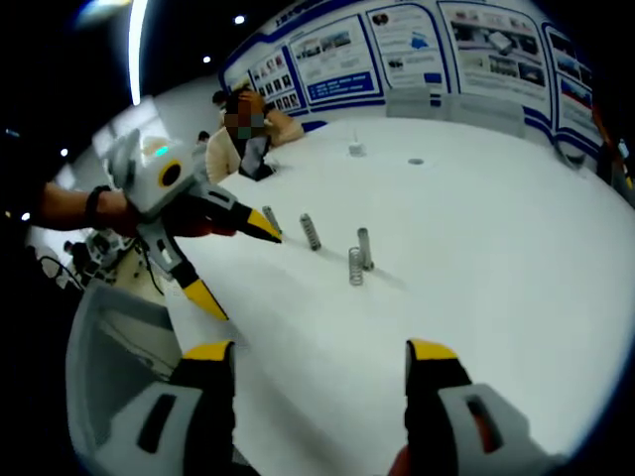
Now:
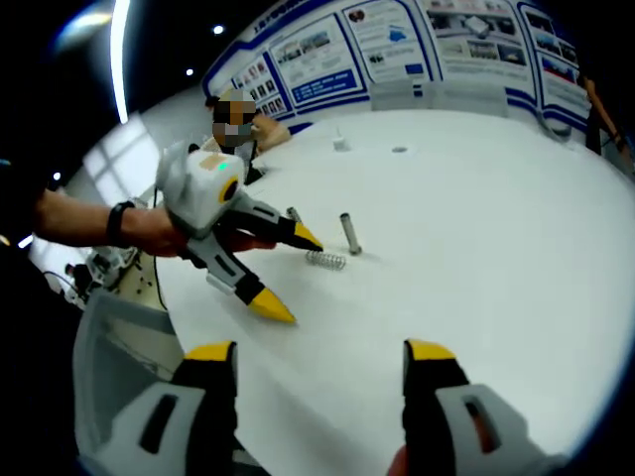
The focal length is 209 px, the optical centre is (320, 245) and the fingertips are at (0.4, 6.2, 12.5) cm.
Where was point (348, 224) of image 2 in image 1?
[365, 240]
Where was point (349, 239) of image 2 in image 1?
[364, 254]
